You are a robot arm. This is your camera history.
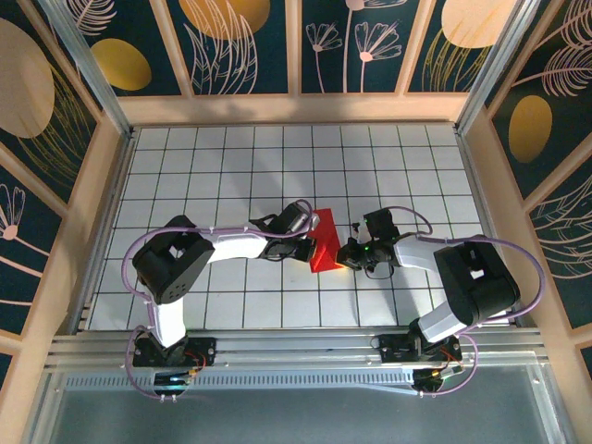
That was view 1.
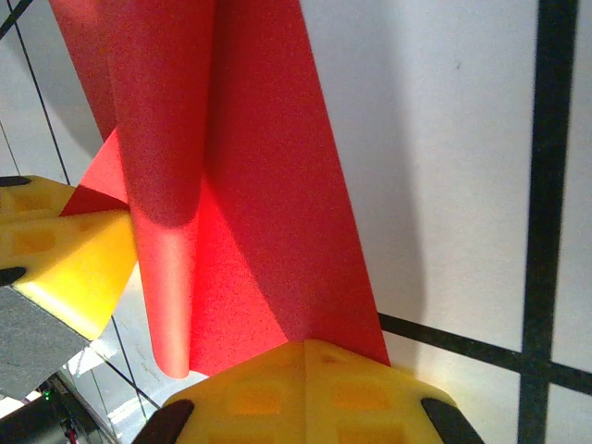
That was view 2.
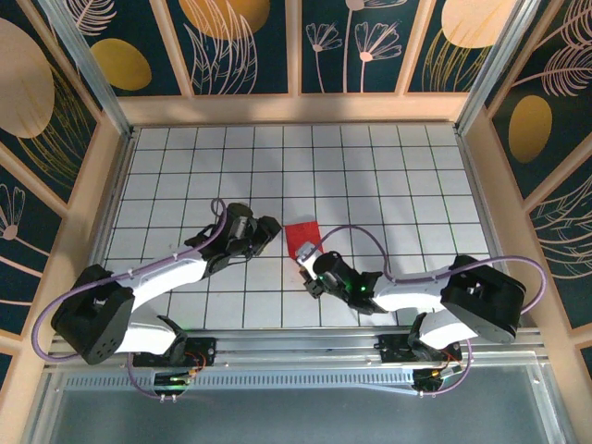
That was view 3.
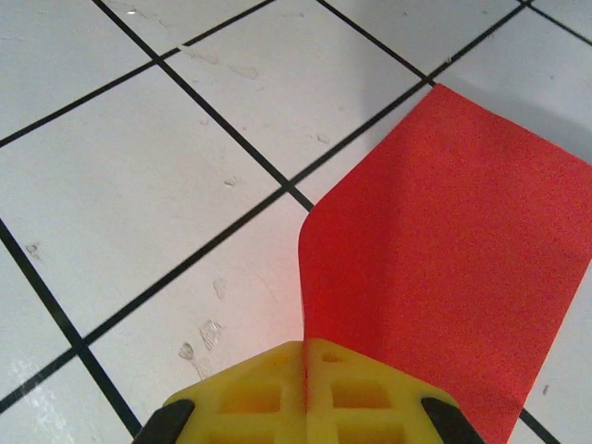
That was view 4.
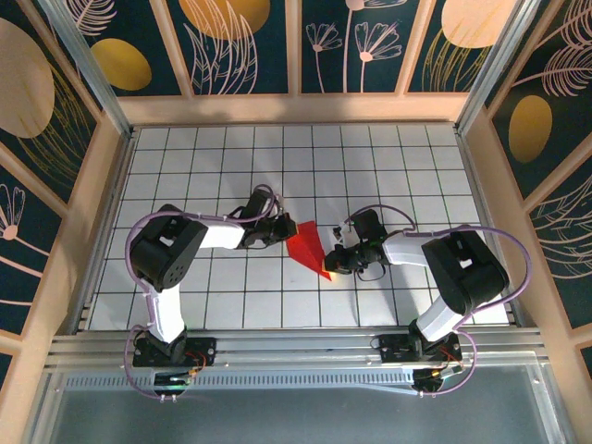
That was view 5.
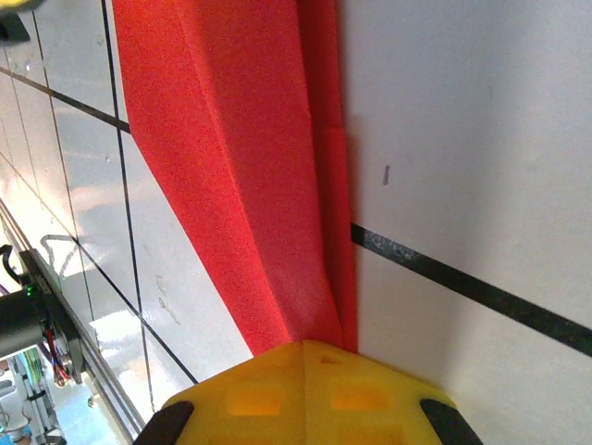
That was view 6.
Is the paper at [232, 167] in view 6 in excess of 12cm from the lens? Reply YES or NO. NO
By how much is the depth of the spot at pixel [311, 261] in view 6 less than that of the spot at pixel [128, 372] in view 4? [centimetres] 4.6cm
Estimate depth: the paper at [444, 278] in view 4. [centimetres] 14.2cm
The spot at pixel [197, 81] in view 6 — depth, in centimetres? 9.7cm
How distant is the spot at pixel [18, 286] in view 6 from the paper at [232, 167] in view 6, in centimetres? 52.4cm
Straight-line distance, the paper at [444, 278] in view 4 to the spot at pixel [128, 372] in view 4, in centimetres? 12.1cm
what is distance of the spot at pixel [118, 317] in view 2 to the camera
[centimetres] 19.6cm
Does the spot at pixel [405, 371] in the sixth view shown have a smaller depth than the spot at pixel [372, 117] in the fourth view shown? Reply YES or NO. YES
